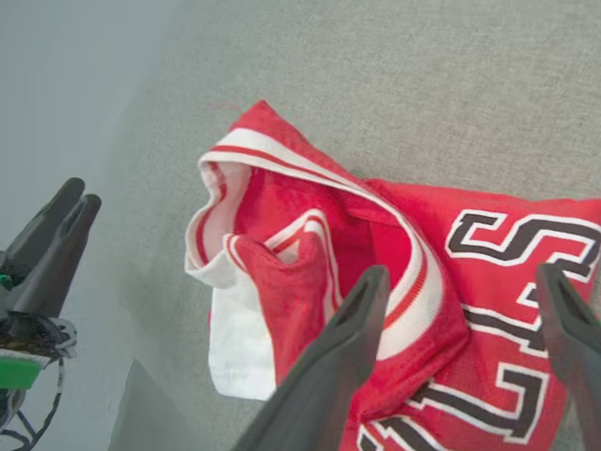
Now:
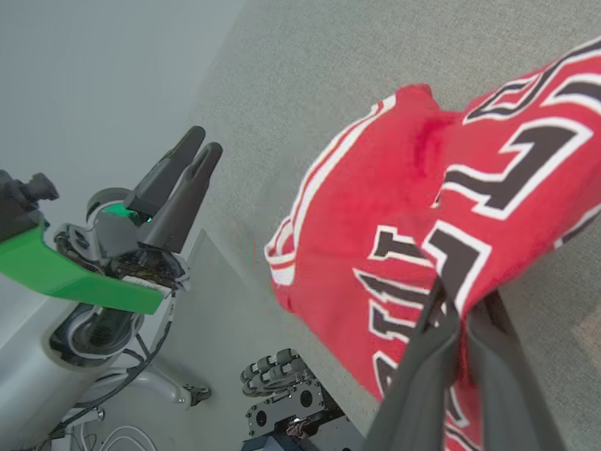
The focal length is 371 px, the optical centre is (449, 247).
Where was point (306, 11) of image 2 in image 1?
[185, 81]
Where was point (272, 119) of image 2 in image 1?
[160, 190]
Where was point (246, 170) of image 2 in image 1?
[140, 247]
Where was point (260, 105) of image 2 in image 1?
[149, 179]
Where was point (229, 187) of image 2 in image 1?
[126, 270]
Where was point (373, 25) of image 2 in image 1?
[242, 77]
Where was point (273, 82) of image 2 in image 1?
[160, 154]
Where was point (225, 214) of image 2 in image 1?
[124, 299]
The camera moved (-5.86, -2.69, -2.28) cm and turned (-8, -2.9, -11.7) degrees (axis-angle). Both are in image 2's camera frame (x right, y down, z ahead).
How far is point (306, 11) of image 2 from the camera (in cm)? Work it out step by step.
Match in image 1: (185, 81)
Lens distortion: too large to triangulate
Depth ≈ 36.7 cm
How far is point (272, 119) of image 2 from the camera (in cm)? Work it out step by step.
Match in image 1: (160, 190)
Lens distortion: too large to triangulate
Depth ≈ 36.1 cm
